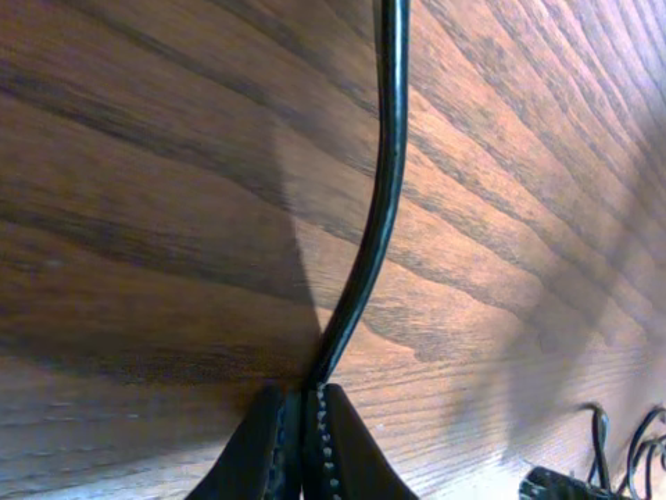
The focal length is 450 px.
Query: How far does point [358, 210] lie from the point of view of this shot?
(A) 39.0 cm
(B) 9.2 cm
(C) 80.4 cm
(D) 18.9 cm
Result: B
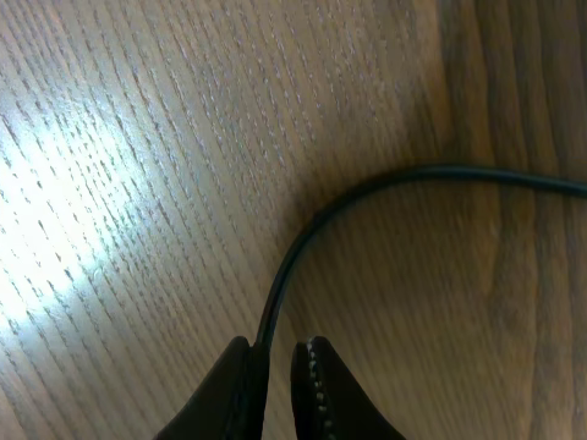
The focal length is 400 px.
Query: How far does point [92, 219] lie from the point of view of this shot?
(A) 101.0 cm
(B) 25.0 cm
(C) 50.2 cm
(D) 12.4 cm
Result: D
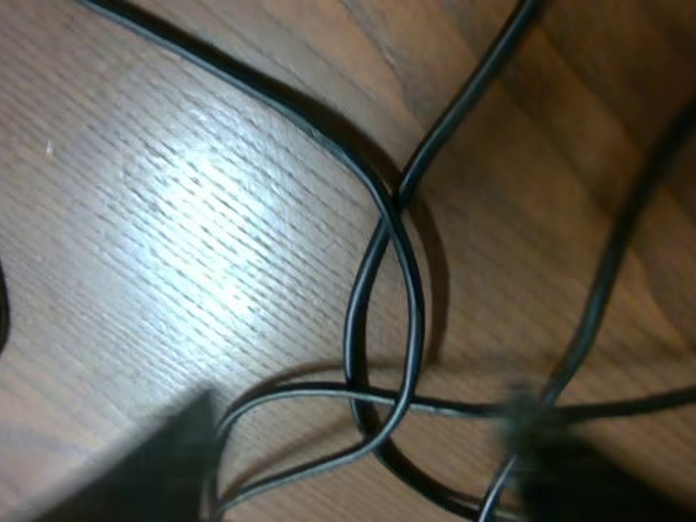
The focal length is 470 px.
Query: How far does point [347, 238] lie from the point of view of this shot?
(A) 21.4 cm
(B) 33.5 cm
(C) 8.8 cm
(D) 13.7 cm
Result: D
